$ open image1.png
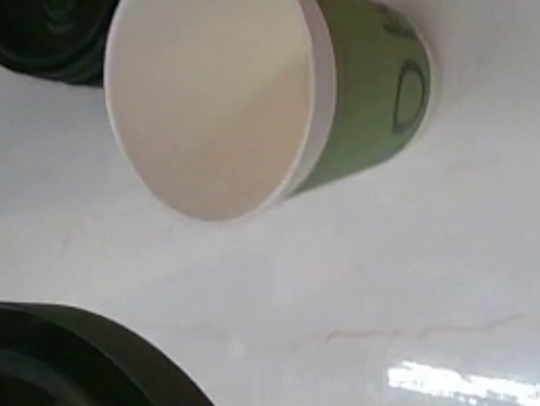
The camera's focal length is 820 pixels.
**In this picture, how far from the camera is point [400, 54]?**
295 mm.

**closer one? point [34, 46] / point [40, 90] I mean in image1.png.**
Point [34, 46].

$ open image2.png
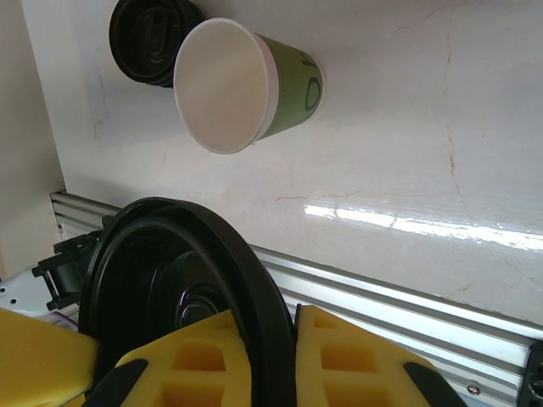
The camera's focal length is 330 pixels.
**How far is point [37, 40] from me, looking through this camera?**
560 mm.

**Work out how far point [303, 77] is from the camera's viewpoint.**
250 mm.

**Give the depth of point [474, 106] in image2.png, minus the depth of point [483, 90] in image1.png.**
-84 mm.

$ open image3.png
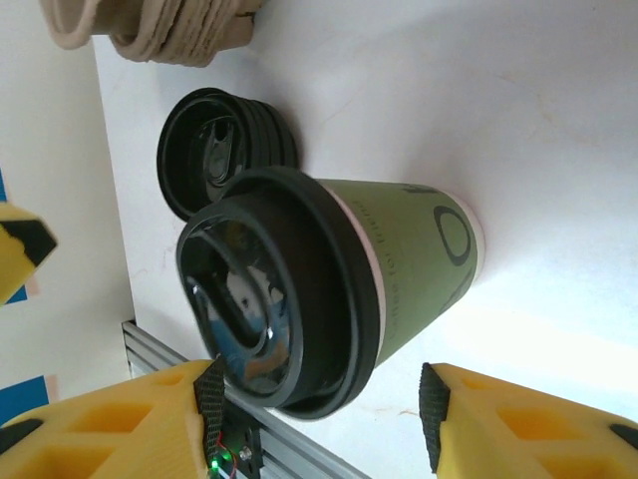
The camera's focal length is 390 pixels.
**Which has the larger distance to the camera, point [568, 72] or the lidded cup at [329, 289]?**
Point [568, 72].

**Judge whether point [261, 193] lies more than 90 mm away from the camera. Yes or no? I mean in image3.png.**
Yes.

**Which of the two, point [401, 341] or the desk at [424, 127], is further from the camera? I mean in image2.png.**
Point [401, 341].

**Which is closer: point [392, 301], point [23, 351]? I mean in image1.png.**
Point [23, 351].

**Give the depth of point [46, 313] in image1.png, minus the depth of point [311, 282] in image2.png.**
-279 mm.

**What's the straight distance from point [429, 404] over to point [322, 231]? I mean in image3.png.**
52 mm.

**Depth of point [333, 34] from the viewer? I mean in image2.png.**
279 mm.

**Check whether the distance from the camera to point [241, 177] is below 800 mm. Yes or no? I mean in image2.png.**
Yes.

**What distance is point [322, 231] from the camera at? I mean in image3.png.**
112 mm.

